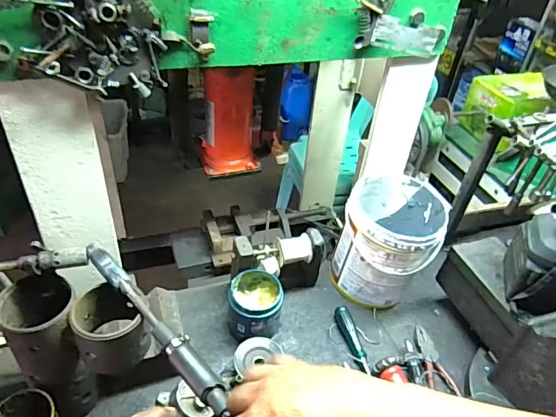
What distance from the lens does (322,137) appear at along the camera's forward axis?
1255 millimetres

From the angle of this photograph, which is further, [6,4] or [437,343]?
[437,343]

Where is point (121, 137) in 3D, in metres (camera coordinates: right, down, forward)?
(-0.857, -0.386, 2.434)

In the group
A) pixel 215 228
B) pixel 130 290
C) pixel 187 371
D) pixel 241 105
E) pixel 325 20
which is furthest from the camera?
pixel 215 228

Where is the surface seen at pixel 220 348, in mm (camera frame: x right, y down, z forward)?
(-100, 244, 773)

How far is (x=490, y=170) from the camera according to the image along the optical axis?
53.21 inches

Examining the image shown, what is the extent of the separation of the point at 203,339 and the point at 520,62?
1543 millimetres

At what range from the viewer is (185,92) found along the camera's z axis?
98.5 centimetres

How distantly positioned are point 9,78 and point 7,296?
1.009 ft

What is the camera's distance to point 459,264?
790 millimetres

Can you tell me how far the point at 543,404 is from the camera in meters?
0.63

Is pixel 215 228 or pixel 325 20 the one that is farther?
pixel 215 228

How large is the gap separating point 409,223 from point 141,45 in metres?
0.58

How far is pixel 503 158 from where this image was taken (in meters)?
1.31

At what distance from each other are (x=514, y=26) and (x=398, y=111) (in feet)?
3.51

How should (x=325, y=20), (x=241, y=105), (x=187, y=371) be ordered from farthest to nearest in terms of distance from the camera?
(x=241, y=105) > (x=325, y=20) > (x=187, y=371)

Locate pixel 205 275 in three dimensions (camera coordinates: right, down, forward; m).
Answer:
(-0.184, 0.171, 1.138)

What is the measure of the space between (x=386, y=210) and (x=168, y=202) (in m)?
1.75

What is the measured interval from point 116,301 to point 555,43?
162.7 centimetres

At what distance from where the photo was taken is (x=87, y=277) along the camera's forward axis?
721mm

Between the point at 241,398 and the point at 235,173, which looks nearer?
the point at 241,398

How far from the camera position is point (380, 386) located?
1.061 feet

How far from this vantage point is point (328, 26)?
730 millimetres
